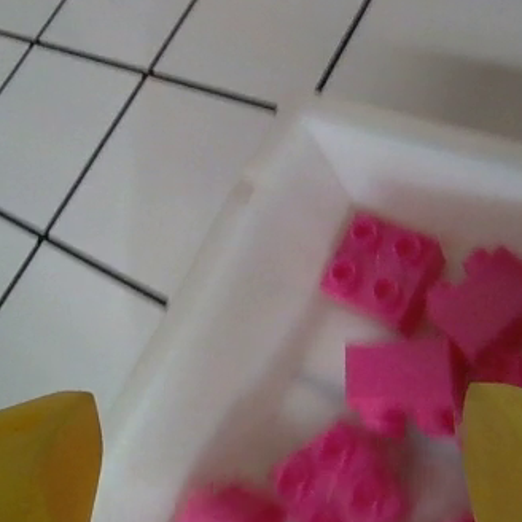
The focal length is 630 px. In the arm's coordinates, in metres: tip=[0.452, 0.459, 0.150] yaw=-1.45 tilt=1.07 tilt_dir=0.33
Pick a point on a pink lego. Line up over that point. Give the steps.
Pink lego: at (382, 266)
Going straight down, the gripper lands at: (427, 506)
Offset right in the picture ≈ 0.000 m
Offset up in the picture ≈ 0.071 m
Picture right, in the arm's axes = (cos(yaw), sin(yaw)) = (cos(-1.45), sin(-1.45)) = (0.121, -0.993)
Picture up, in the arm's axes = (-sin(yaw), cos(yaw)) = (0.993, 0.121)
Move = offset right × picture right + offset up × picture up = 0.000 × (0.121, -0.993) + 0.071 × (0.993, 0.121) = (0.071, 0.009) m
Target = tip + move = (0.452, 0.459) + (0.071, 0.009) = (0.523, 0.468) m
Distance to move = √(0.071² + 0.009²) = 0.072 m
Lined up to begin with (within 0.02 m)? 0.072 ≥ 0.02, so no
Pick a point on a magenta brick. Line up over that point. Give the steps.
Magenta brick: at (339, 489)
Going straight down, the gripper lands at: (427, 506)
Offset right in the picture ≈ -0.022 m
Offset up in the picture ≈ 0.004 m
Picture right, in the arm's axes = (cos(yaw), sin(yaw)) = (cos(-1.45), sin(-1.45)) = (0.121, -0.993)
Picture up, in the arm's axes = (-sin(yaw), cos(yaw)) = (0.993, 0.121)
Move = offset right × picture right + offset up × picture up = -0.022 × (0.121, -0.993) + 0.004 × (0.993, 0.121) = (0.001, 0.022) m
Target = tip + move = (0.452, 0.459) + (0.001, 0.022) = (0.453, 0.481) m
Distance to move = √(0.001² + 0.022²) = 0.022 m
Lined up to begin with (within 0.02 m)? 0.022 ≥ 0.02, so no
